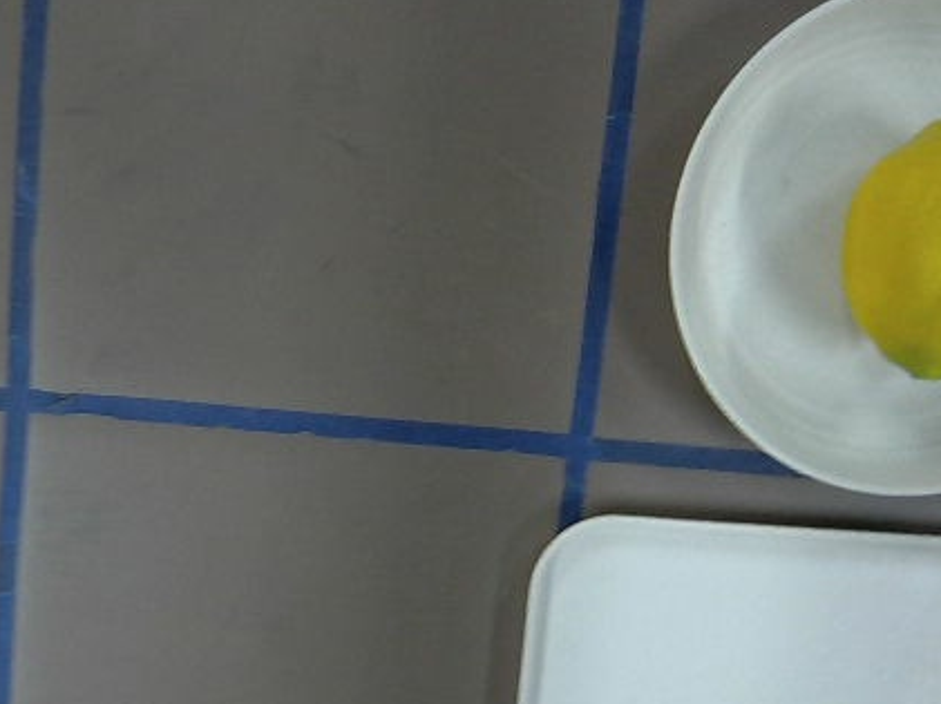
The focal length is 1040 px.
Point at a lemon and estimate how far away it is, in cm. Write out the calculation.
Location: (937, 220)
Edge pixels: (936, 121), (936, 378)
Apparent span = 378 - 121 = 257 px
Real span ~ 9.7 cm
Distance = focal length * real span / apparent span = 1040 * 9.7 / 257 = 39.3 cm
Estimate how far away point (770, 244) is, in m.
0.427
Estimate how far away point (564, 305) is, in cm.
43.3
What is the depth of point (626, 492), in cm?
44.4
